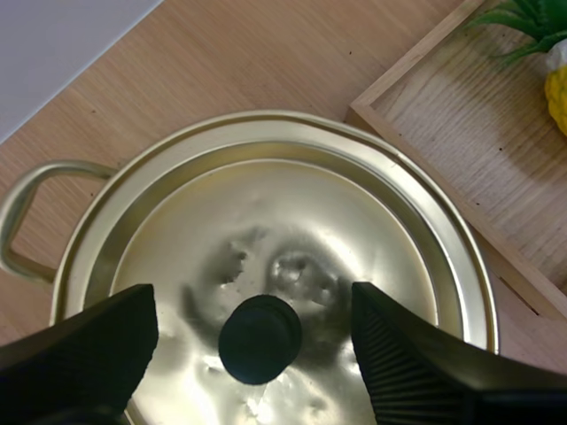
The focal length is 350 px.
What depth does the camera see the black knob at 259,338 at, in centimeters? 10.6 cm
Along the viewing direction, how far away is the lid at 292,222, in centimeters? 13.8 cm
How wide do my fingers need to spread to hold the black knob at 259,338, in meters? 0.031 m
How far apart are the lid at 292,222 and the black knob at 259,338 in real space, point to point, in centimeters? 4.8 cm
